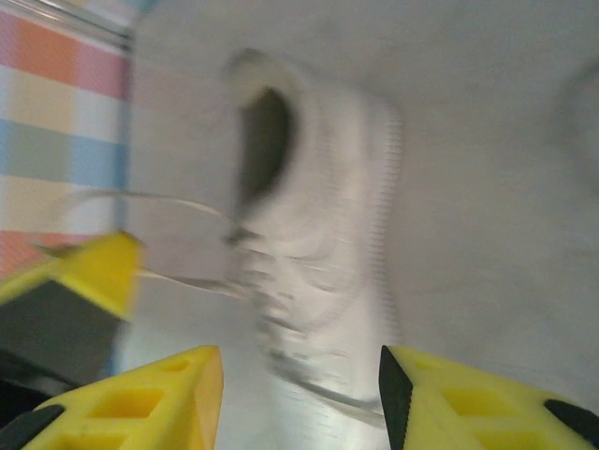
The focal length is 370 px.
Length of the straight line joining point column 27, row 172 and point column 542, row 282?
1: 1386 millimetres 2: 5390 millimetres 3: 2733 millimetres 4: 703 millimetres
4
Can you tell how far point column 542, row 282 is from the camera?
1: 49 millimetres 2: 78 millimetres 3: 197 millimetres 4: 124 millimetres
3
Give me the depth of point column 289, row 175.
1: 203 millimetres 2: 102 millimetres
1
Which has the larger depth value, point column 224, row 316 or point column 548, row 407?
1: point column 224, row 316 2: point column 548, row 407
1
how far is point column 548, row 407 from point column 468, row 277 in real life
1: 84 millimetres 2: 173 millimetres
2
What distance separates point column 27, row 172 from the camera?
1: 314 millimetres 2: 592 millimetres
2
